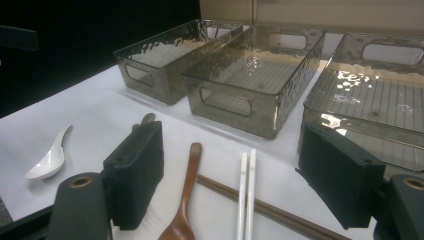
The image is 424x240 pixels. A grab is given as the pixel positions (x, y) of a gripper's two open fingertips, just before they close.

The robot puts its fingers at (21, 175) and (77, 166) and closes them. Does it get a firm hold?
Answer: Yes

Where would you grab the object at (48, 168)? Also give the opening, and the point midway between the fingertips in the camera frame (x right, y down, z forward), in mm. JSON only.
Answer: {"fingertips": [[33, 161], [82, 150]], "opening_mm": 72, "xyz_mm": [-233, 54, 326]}

